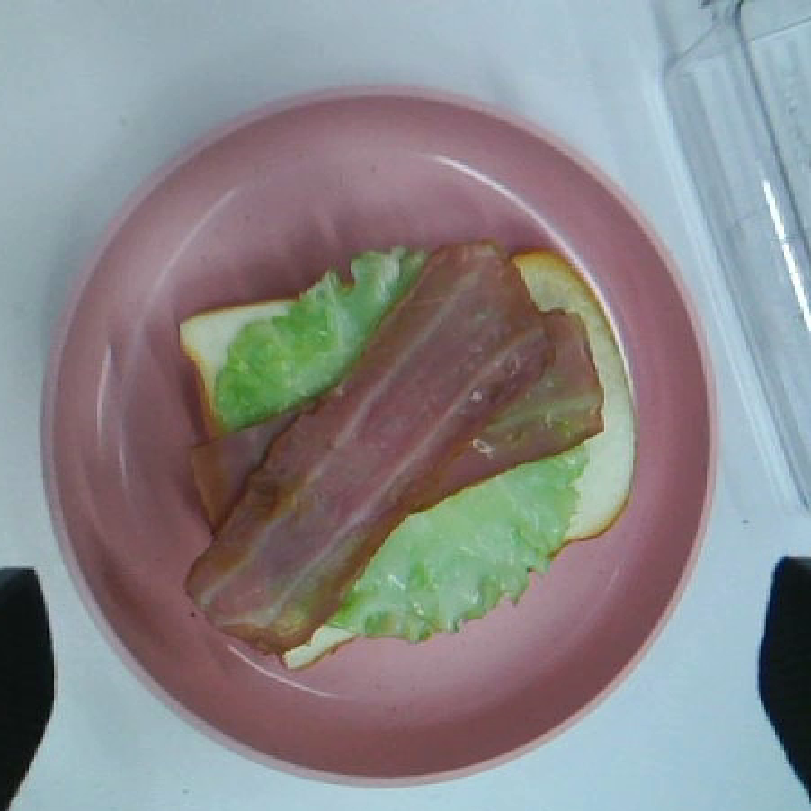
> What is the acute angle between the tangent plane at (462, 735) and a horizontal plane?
56 deg.
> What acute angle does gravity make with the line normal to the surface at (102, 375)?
43 deg.
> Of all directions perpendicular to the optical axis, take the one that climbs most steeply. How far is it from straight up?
76 deg.
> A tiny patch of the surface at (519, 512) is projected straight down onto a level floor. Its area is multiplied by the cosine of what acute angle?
1 deg.
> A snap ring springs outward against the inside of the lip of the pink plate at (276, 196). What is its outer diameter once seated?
0.202 metres.
